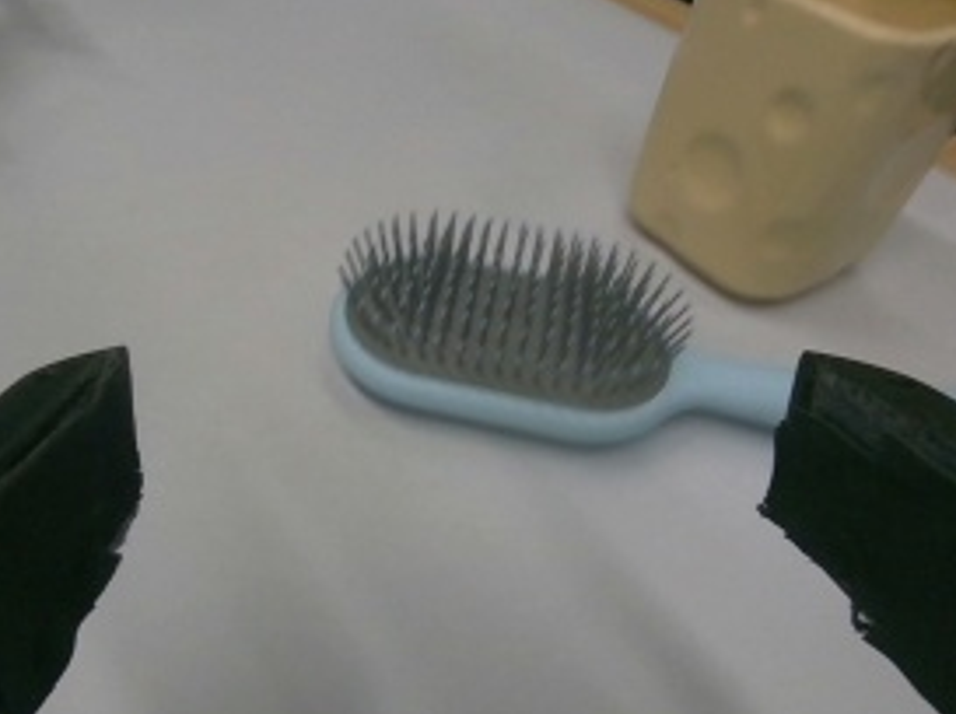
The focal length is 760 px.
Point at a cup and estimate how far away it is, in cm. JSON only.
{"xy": [824, 103], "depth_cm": 24.0}
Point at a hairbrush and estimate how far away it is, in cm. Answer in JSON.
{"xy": [523, 337], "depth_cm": 23.7}
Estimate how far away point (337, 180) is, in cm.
34.2
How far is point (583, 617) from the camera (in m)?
0.204
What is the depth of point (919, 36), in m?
0.222
